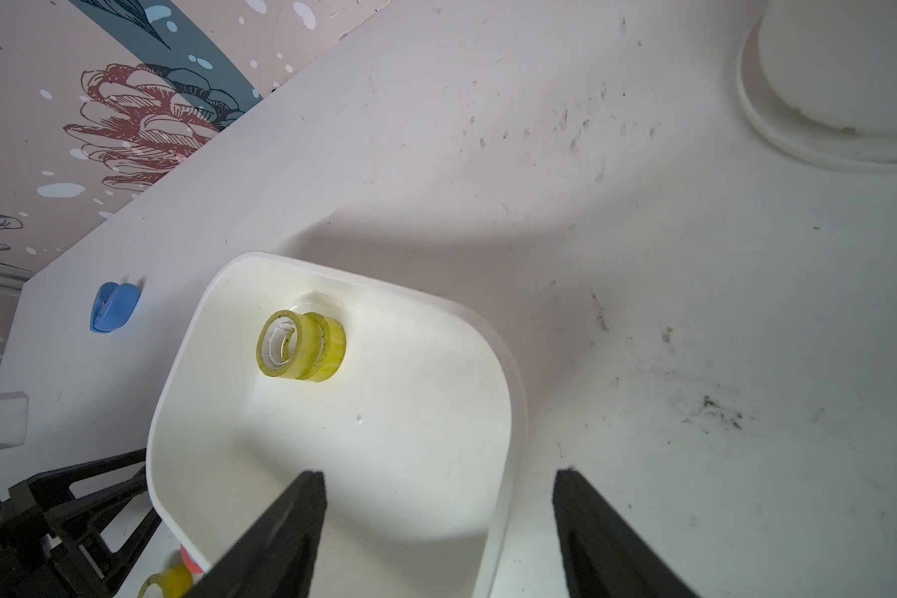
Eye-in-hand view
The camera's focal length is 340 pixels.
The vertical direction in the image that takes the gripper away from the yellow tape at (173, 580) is up.
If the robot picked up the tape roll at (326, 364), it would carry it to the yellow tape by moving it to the left in the frame.
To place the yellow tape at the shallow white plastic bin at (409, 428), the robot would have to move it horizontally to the right in the image.
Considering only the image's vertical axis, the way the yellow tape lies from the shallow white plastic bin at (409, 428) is down.
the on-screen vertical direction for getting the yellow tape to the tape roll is up
